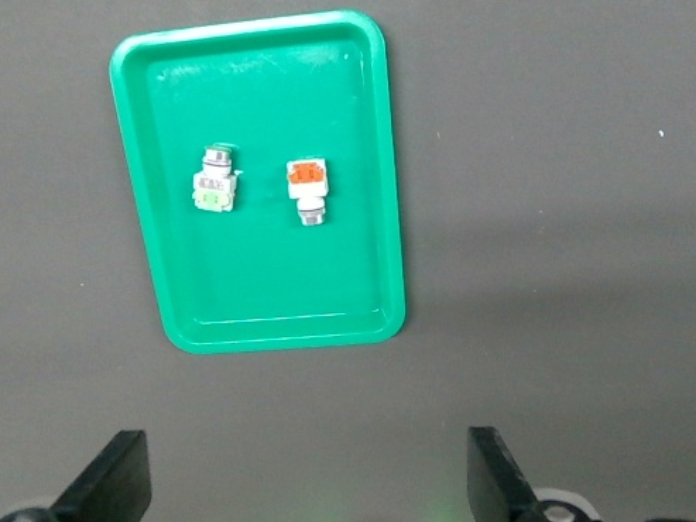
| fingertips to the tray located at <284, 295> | 0.448 m |
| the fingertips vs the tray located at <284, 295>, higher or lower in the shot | lower |
